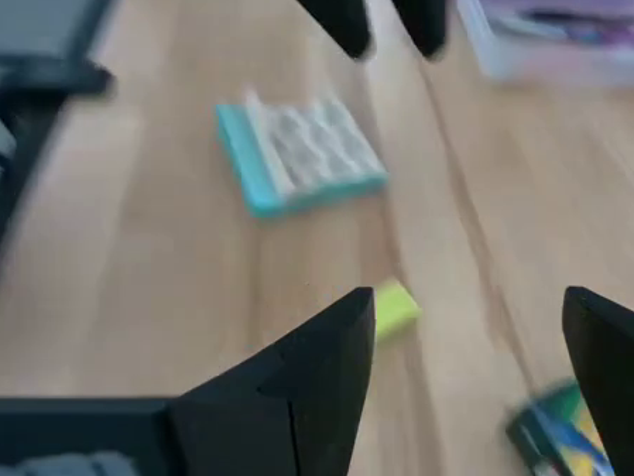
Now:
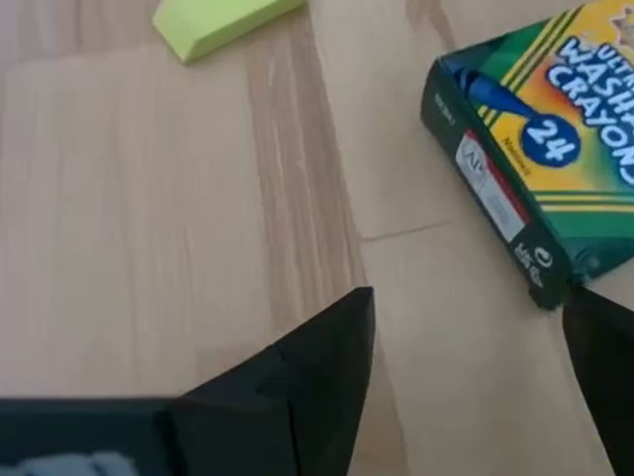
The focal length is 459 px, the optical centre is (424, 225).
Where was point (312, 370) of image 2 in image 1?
on the gripper
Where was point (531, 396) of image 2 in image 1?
out of view
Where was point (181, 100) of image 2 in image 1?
hidden
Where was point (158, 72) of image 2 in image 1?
hidden
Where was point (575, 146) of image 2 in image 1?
out of view
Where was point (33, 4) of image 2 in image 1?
[223, 317]
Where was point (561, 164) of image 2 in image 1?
out of view
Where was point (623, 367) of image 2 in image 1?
on the gripper
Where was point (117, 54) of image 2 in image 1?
hidden
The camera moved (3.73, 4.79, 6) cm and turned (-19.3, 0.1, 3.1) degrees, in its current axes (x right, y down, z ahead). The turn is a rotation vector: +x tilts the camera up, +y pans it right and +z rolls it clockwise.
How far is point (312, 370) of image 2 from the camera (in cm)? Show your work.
In image 1: it moves with the camera, so can't triangulate
Estimated depth ~ 6.6 cm
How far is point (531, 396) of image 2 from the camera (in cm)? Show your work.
In image 1: out of view, so can't triangulate
Estimated depth ~ 12.3 cm
